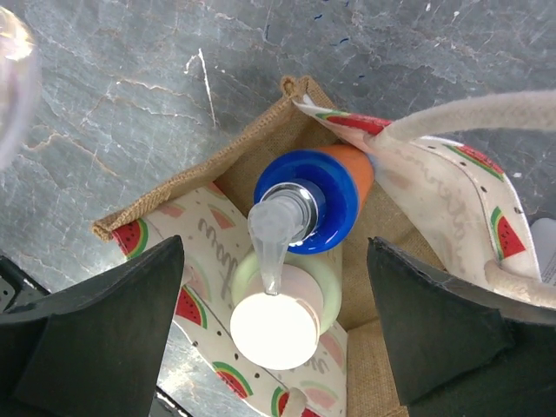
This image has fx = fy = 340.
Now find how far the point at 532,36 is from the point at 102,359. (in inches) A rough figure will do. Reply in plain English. Approximately 13 inches.
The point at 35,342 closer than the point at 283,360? yes
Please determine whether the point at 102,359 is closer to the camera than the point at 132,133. yes
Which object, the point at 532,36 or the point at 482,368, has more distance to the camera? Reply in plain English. That's the point at 532,36.
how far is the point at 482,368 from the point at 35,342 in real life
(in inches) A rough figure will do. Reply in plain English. About 3 inches.
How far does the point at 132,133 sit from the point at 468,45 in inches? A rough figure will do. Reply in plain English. It comes to 12 inches.
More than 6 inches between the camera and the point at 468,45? yes
